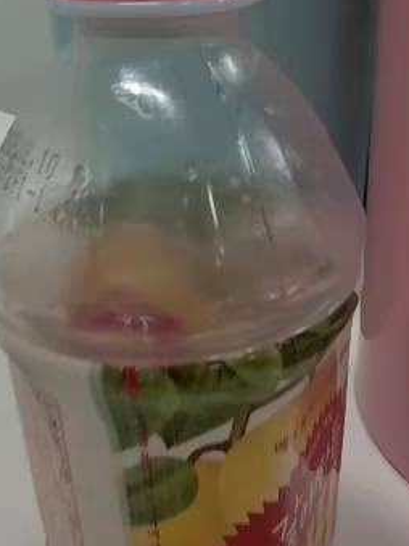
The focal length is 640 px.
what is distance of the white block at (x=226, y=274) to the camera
This photo doesn't show any white block.
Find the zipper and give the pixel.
I can't tell, because I don't see any zipper.
I'd like the distance from the camera to the label at (x=223, y=522).
10.7 cm
